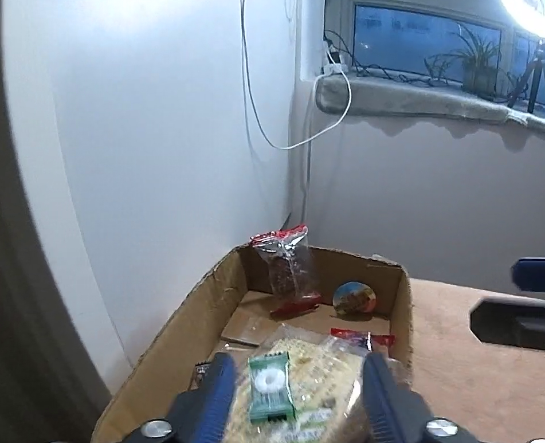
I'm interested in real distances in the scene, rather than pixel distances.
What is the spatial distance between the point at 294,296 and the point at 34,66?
0.923 feet

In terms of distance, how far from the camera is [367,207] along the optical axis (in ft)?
2.636

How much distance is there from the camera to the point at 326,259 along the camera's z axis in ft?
1.098

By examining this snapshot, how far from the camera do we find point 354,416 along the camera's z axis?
6.63 inches

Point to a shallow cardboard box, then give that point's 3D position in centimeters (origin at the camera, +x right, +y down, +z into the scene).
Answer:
(406, 291), at (11.5, 5.9, 28.2)

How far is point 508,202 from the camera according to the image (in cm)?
68.4

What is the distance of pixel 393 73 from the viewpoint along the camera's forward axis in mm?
1286

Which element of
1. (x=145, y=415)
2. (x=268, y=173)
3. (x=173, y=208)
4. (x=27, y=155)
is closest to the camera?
(x=27, y=155)

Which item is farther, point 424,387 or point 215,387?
point 424,387

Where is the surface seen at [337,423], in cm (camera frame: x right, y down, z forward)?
(3.4, 10.6, 16.1)

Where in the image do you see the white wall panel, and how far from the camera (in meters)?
(145, 120), 0.274 meters

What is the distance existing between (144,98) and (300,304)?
23.5cm

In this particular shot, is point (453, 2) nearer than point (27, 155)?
No

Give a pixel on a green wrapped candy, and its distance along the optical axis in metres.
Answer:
[270,387], 0.182 metres

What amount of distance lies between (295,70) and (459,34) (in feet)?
3.104

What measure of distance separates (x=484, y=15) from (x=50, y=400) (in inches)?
67.11

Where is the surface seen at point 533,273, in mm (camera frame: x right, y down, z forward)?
(127, 21, 137)

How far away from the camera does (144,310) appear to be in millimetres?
301

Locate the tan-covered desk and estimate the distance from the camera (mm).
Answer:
[506, 406], 221 mm

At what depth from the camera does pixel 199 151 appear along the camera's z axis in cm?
37.5

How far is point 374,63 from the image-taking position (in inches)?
52.92
